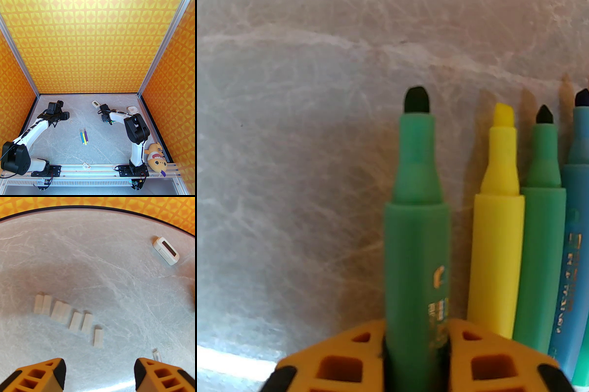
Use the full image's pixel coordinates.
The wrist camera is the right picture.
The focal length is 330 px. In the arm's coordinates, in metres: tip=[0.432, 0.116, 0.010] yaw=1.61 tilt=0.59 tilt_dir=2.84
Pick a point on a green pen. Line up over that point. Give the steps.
Green pen: pixel (415, 233)
Going straight down, the gripper lands at: (416, 323)
Gap right in the picture ≈ -0.007 m
Gap up in the picture ≈ 0.032 m
Picture right, in the arm's axes = (cos(yaw), sin(yaw)) = (cos(1.61), sin(1.61)) = (-0.039, 0.999)
Picture up, in the arm's axes = (-sin(yaw), cos(yaw)) = (-0.999, -0.039)
Move = gap right · picture right + gap up · picture up = -0.007 · (-0.039, 0.999) + 0.032 · (-0.999, -0.039) = (-0.032, -0.008) m
Target = tip + move = (0.432, 0.116) + (-0.032, -0.008) = (0.400, 0.108) m
Distance to move = √((-0.032)² + (-0.008)²) = 0.033 m
Lined up to begin with (within 0.02 m)? 0.033 ≥ 0.02, so no
